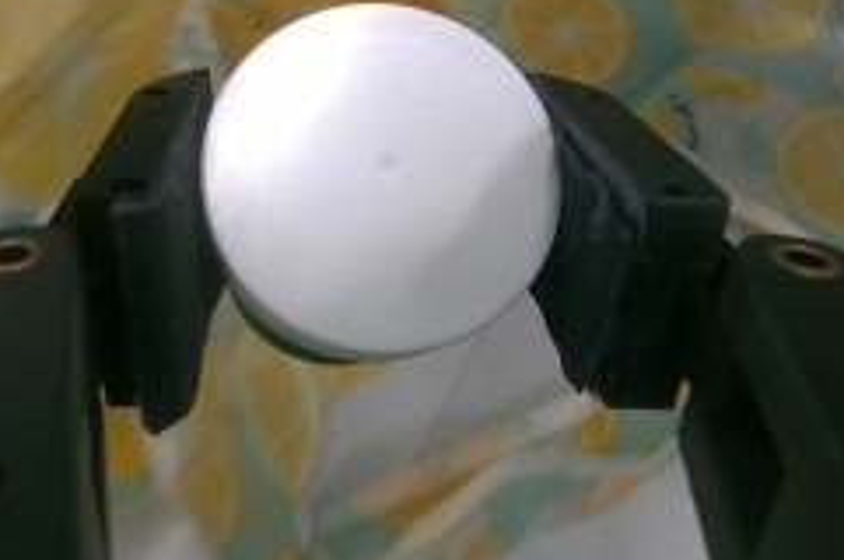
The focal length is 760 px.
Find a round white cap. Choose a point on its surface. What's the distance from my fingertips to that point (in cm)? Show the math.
Where the fingertips would meet: pixel (348, 173), depth ≈ 10.8 cm
Round white cap: pixel (379, 166), depth ≈ 8.7 cm
Ahead = object depth - fingertip depth = 8.7 - 10.8 = -2.1 cm
Right of the fingertips ≈ 0.3 cm
Down from the fingertips ≈ 0.0 cm
Total distance = √(ahead² + right² + down²) = √((-2.1)² + 0.3² + 0.0²) = 2.1 cm
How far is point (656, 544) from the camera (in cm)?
20.6
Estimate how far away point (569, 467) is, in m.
0.21
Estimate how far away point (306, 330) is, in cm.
8.6
